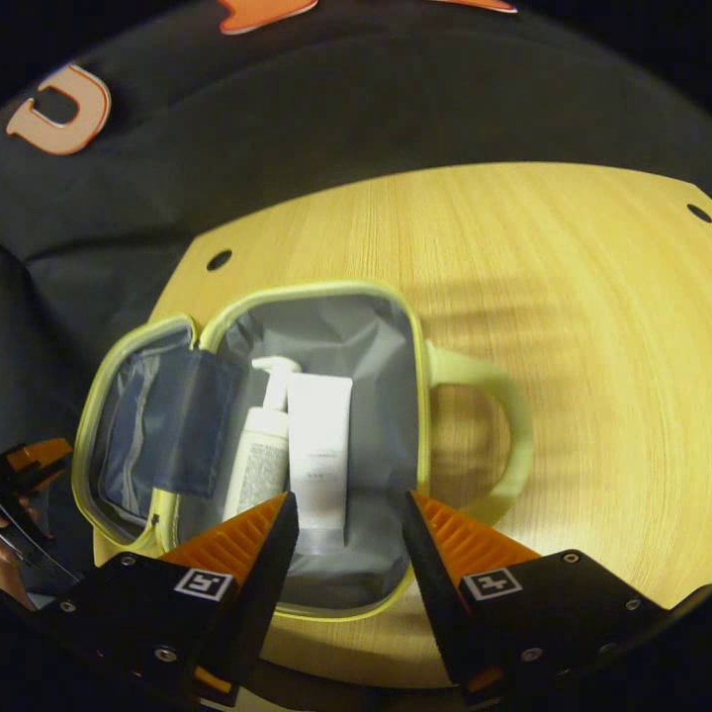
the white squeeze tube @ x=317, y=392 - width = 4.4 cm
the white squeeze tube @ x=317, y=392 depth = 26.7 cm
